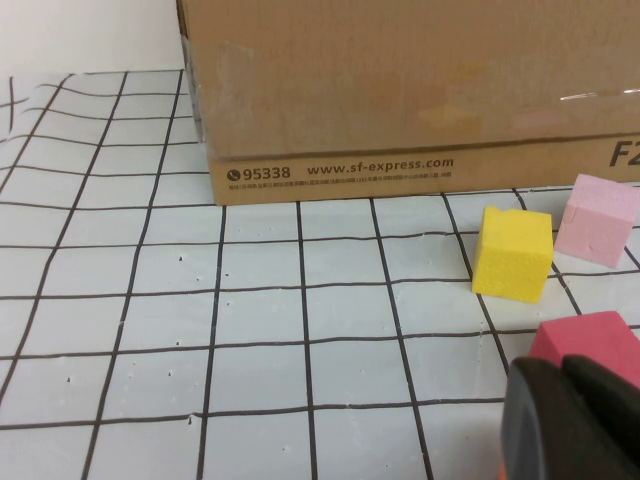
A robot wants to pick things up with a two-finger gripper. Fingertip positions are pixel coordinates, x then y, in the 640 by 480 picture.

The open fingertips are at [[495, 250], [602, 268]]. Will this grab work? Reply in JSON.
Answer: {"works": false, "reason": "finger_hits_object"}

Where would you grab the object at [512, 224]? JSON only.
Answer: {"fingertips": [[454, 256], [561, 275]]}

